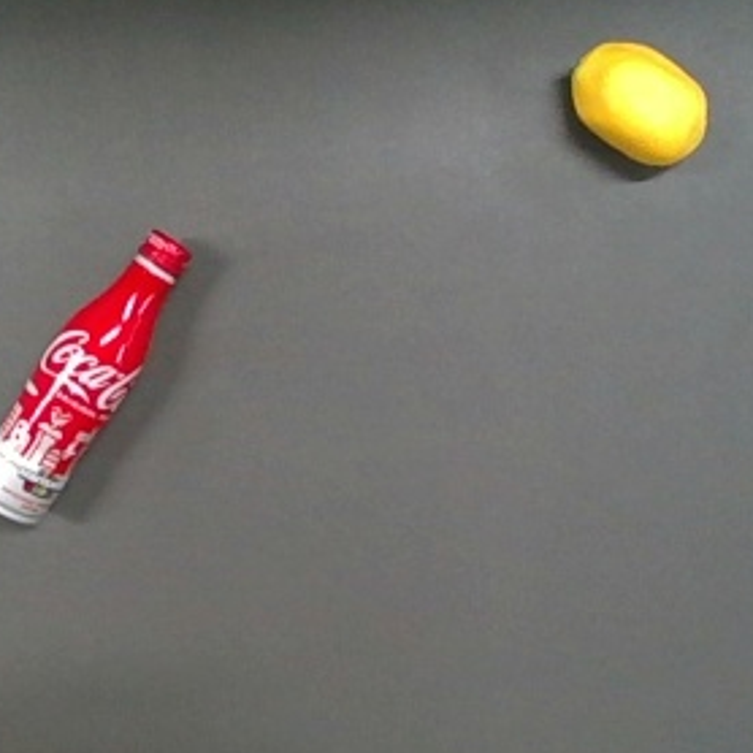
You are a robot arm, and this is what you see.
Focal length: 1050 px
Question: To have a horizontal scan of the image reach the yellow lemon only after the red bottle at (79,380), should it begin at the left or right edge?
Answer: left

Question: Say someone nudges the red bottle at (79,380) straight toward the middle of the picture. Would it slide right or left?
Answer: right

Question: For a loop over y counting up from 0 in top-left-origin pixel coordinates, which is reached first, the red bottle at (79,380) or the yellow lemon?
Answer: the yellow lemon

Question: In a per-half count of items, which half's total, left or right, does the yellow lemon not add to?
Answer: left

